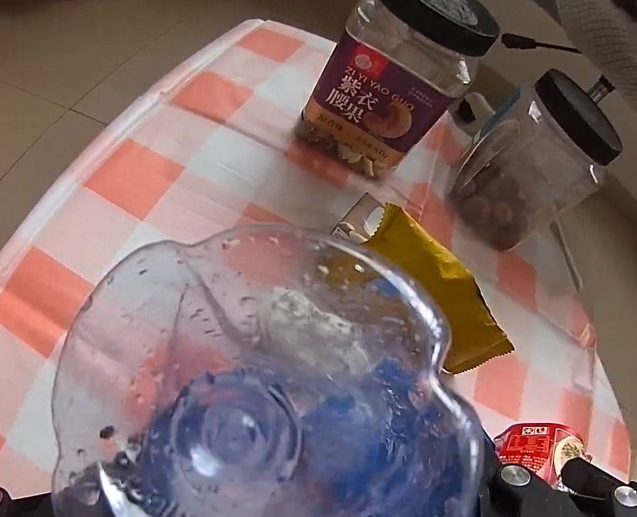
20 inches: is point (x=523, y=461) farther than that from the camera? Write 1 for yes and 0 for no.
0
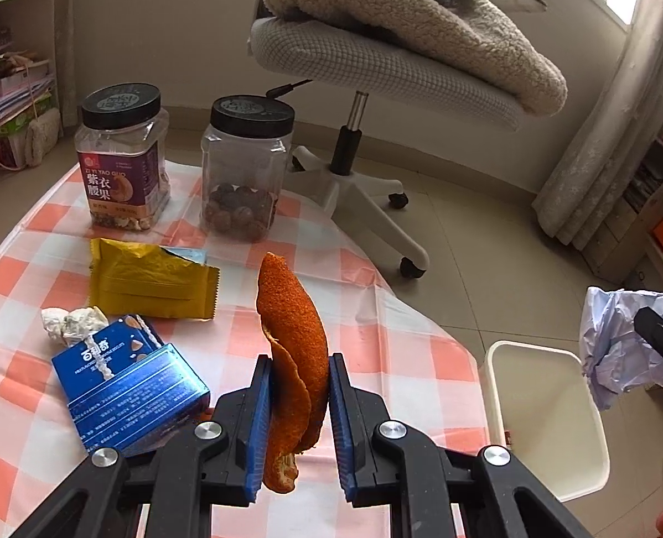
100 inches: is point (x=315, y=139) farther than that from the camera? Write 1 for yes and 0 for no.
0
